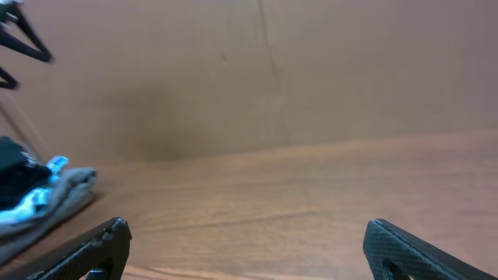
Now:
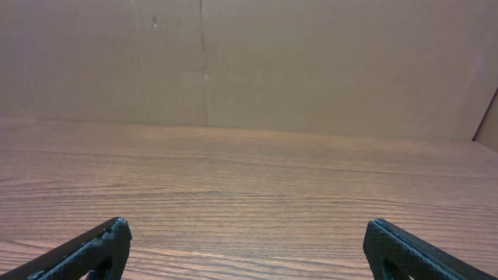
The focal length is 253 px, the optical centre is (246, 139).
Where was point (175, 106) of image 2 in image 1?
[256, 132]
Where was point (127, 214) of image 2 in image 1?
[233, 241]
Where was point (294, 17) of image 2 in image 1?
[362, 21]
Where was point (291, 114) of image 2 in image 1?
[377, 120]
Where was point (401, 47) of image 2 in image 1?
out of view
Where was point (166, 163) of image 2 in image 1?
[259, 188]
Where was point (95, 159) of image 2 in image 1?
[197, 191]
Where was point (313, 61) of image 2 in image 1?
[392, 59]
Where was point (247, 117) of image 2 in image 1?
[328, 131]
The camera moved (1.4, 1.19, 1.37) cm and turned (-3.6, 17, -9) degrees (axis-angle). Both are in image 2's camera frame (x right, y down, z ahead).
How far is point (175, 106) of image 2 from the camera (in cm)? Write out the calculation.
In image 1: (256, 132)
Lens distortion: small
Corrected for the turn = (256, 132) rotated by (3.6, -17, 9) degrees = (182, 111)
Parallax in x = 182 - 175 = 7 px, too small to triangulate
Depth by eye: about 62.1 cm
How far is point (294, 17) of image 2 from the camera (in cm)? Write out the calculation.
In image 1: (362, 21)
Lens distortion: small
Corrected for the turn = (362, 21) rotated by (3.6, -17, 9) degrees = (299, 26)
Parallax in y = 26 - 17 = 9 px, too small to triangulate
Depth by eye: about 51.5 cm
